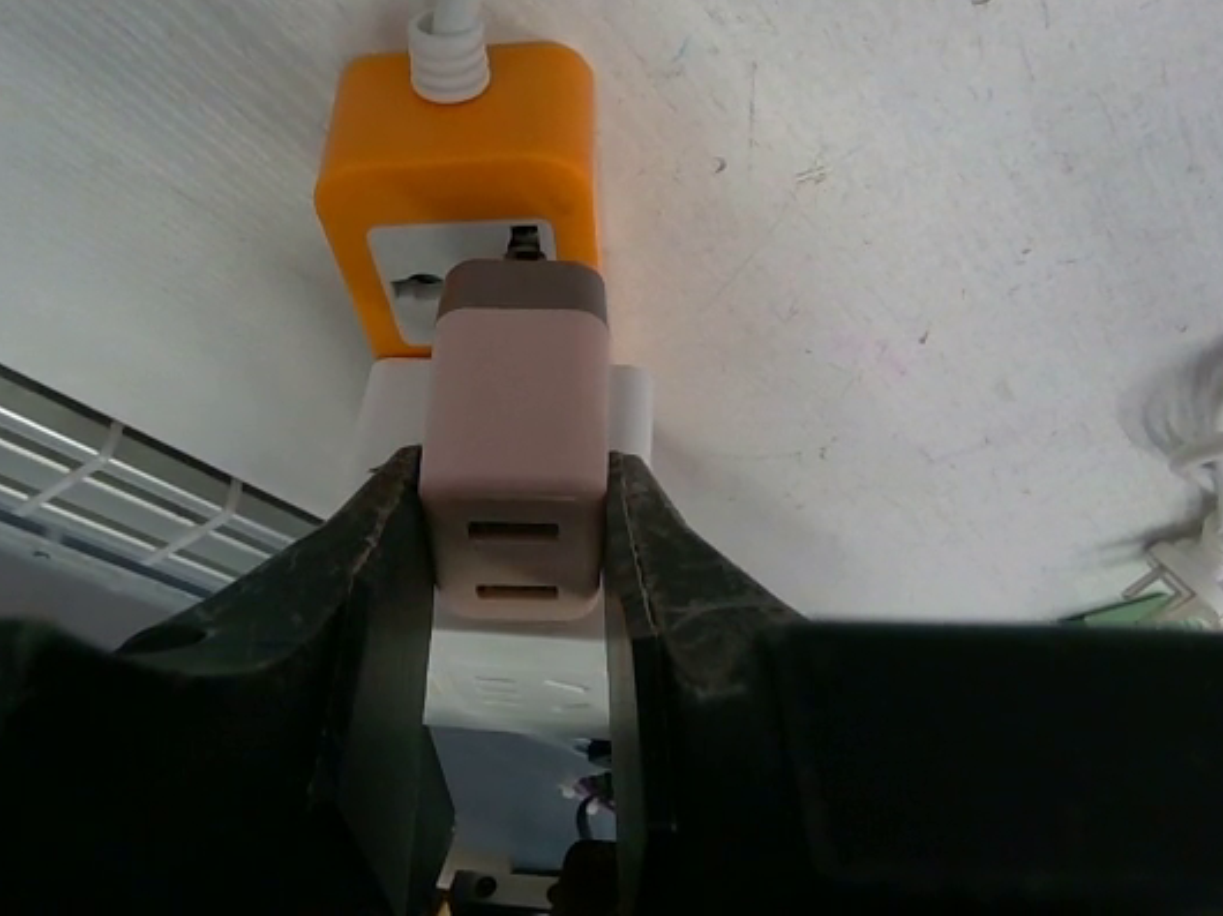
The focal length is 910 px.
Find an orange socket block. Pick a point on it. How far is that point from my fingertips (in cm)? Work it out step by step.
Where the fingertips would meet: pixel (524, 473), depth ~ 14.9 cm
Orange socket block: pixel (511, 153), depth ~ 14.7 cm
Forward = object depth - fingertip depth = 14.7 - 14.9 = -0.2 cm
Right of the fingertips ~ -0.2 cm
Down from the fingertips ~ -5.2 cm
Distance = sqrt(forward**2 + right**2 + down**2) = sqrt((-0.2)**2 + (-0.2)**2 + (-5.2)**2) = 5.2 cm
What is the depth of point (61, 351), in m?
0.242
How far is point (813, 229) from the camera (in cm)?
20.2
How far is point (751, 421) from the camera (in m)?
0.263
